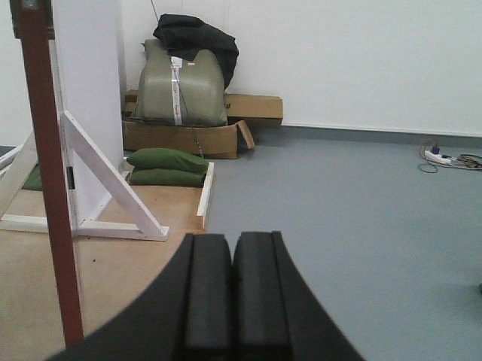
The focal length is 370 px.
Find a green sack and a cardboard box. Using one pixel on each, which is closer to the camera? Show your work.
Green sack: at (147, 158), depth ≈ 214.7 cm
Cardboard box: at (218, 141), depth ≈ 256.2 cm
Comparison: 214.7 < 256.2
Answer: green sack
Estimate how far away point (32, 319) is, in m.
1.24
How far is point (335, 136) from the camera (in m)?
3.13
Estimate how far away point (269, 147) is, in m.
2.90
